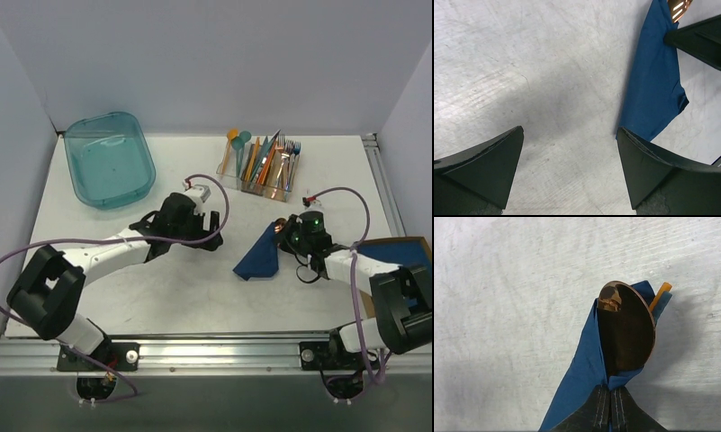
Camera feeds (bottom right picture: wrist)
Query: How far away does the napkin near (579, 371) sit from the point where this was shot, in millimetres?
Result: 156 millimetres
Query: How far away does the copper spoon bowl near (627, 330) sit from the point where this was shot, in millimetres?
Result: 130 millimetres
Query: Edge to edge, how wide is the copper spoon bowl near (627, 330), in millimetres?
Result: 30 millimetres
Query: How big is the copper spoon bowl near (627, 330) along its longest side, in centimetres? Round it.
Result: 5 centimetres
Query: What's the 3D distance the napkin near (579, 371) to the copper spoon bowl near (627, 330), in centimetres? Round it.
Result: 4 centimetres
